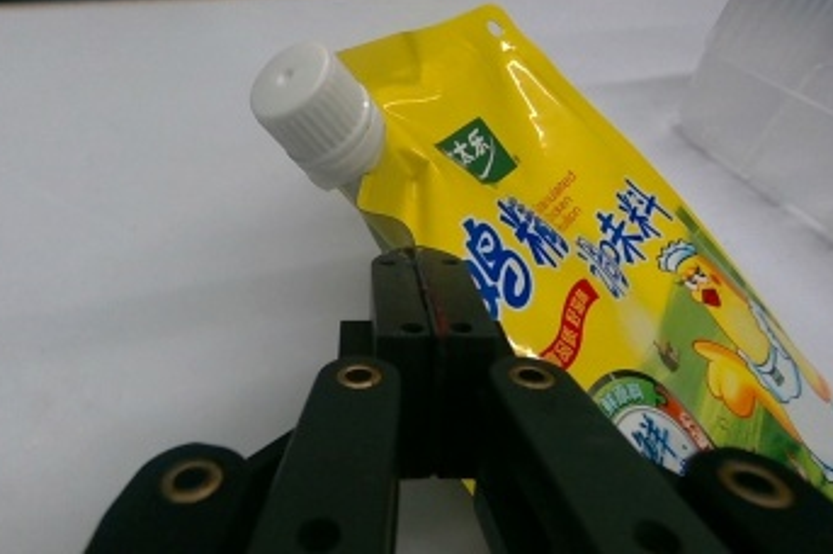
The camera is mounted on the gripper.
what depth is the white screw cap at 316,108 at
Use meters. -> 0.108
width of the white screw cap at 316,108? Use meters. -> 0.022
